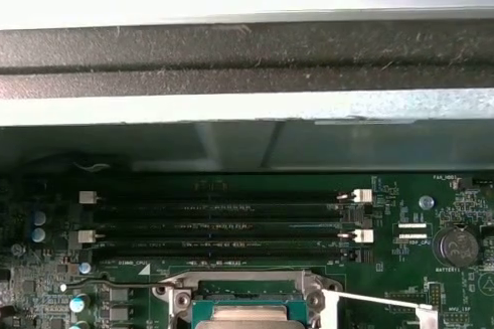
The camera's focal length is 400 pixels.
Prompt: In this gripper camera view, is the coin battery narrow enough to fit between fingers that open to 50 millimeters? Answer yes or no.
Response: yes

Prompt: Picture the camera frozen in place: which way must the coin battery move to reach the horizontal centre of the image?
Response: left

